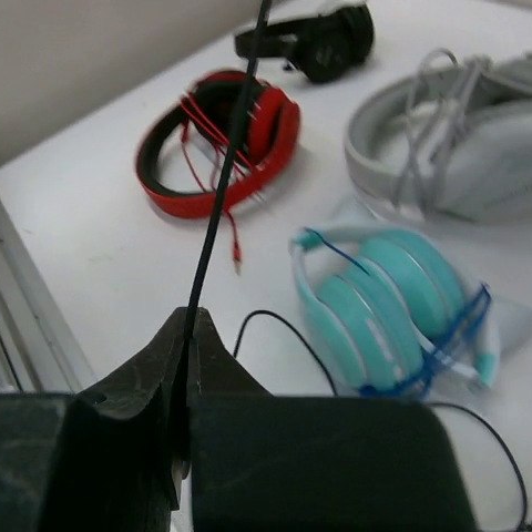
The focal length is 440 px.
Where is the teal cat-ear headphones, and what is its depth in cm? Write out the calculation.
Position in the image: (389, 320)
Edge pixels: (305, 316), (490, 300)
Apparent size = sqrt((490 - 305)^2 + (316 - 300)^2) = 186 px
True size ≈ 12.8 cm
Distance = focal length * true size / apparent size = 440 * 12.8 / 186 = 30.3 cm
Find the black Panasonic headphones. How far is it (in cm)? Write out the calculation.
Position in the image: (323, 44)
Edge pixels: (281, 57), (373, 35)
Apparent size = sqrt((373 - 281)^2 + (57 - 35)^2) = 95 px
True size ≈ 11.5 cm
Distance = focal length * true size / apparent size = 440 * 11.5 / 95 = 53.3 cm
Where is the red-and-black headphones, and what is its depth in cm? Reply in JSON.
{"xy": [268, 141], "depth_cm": 43.7}
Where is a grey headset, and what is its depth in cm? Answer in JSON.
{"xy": [490, 174], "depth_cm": 33.8}
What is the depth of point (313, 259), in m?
0.36
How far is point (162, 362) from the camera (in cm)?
9.4
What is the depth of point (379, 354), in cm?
27.9
